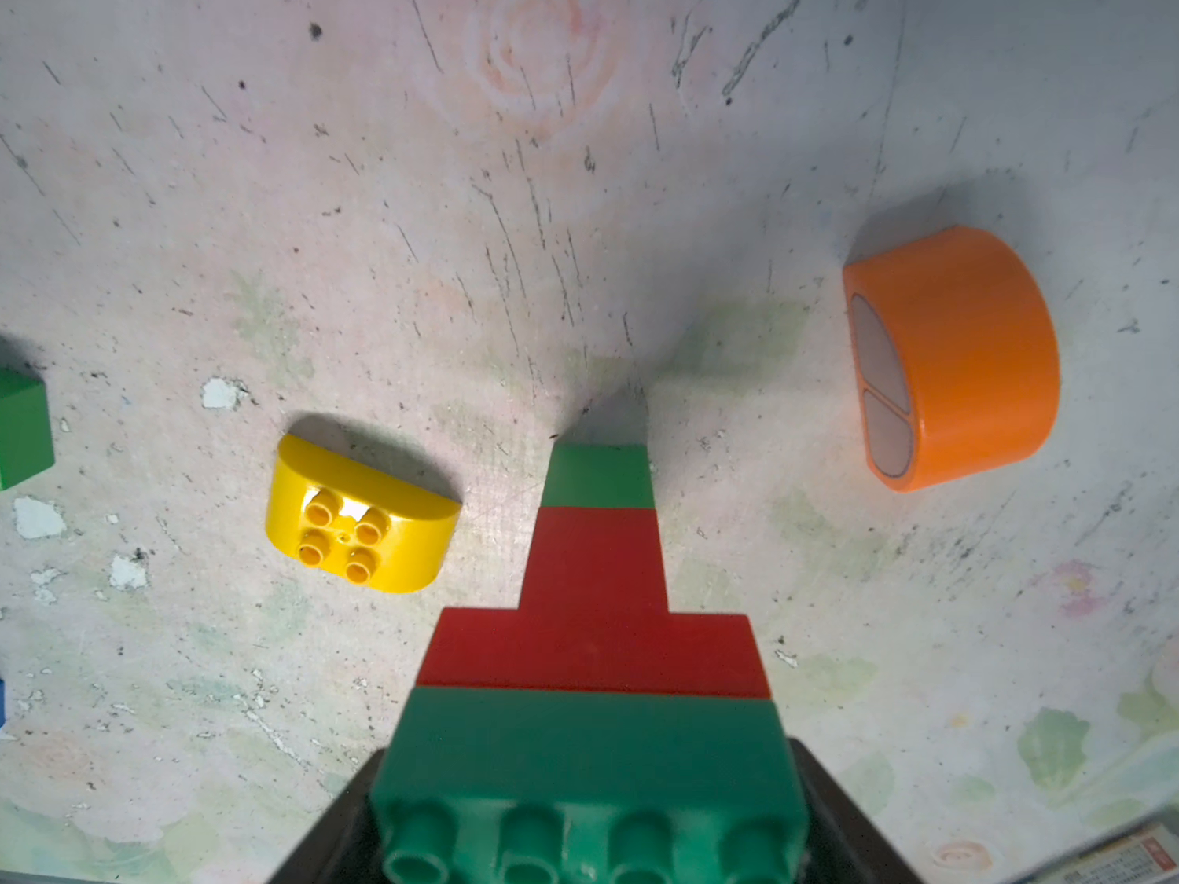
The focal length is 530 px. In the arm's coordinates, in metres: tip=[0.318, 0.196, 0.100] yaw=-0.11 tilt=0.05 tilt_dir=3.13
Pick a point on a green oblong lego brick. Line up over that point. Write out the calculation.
Green oblong lego brick: pixel (595, 476)
Where the gripper would land: (590, 488)
Error right in the picture ≈ 0.002 m
Error up in the picture ≈ 0.017 m
Picture right, in the arm's axes = (cos(yaw), sin(yaw)) = (cos(-0.11), sin(-0.11)) = (0.994, -0.110)
Picture up, in the arm's axes = (-sin(yaw), cos(yaw)) = (0.110, 0.994)
Move = error right × picture right + error up × picture up = 0.002 × (0.994, -0.110) + 0.017 × (0.110, 0.994) = (0.004, 0.017) m
New position = tip + move = (0.318, 0.196) + (0.004, 0.017) = (0.322, 0.213) m
Distance to move = √(0.004² + 0.017²) = 0.017 m
Lined up before the move (within 0.02 m)? 0.017 < 0.02, so yes
